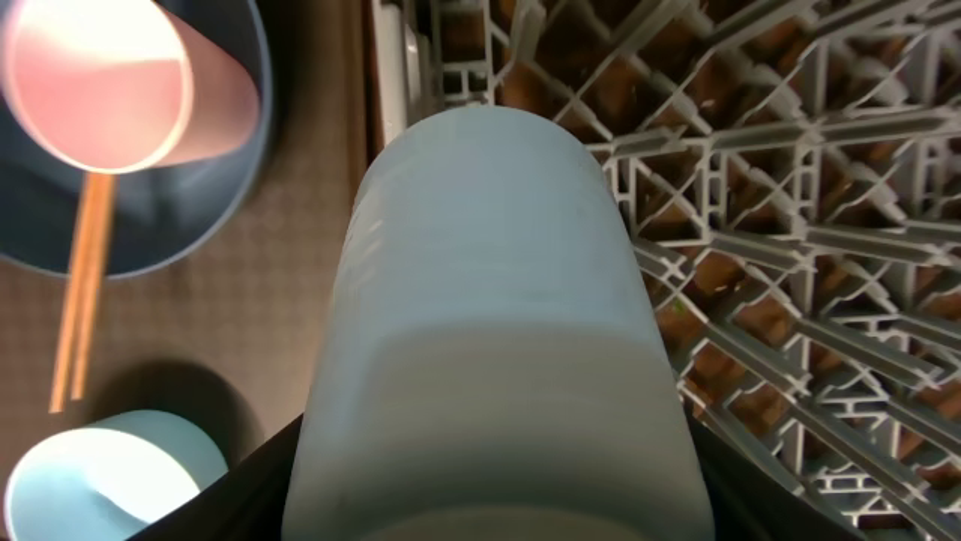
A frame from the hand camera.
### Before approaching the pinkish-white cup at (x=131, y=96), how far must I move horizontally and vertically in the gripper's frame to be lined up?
6.6 in left, 2.0 in up

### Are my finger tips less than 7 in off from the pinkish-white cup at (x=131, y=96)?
No

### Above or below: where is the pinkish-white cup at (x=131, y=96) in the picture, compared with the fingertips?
Above

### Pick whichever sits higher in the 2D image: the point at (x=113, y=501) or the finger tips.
The finger tips

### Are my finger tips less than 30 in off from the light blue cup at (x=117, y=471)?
Yes

